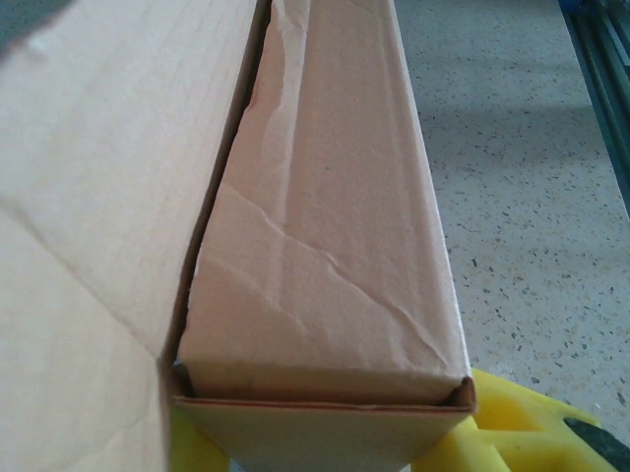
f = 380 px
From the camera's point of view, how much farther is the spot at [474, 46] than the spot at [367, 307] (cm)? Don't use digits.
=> Thirty-three centimetres.
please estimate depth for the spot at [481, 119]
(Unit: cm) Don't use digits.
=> Thirty centimetres.
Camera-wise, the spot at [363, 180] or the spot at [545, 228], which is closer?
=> The spot at [363, 180].
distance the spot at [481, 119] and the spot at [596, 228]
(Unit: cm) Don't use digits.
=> Twelve centimetres.
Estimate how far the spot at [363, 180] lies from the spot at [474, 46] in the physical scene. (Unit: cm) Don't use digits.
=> Thirty-nine centimetres.
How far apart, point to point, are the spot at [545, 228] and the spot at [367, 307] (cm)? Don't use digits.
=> Twenty-two centimetres.
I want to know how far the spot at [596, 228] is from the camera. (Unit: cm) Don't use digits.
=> Twenty-four centimetres.
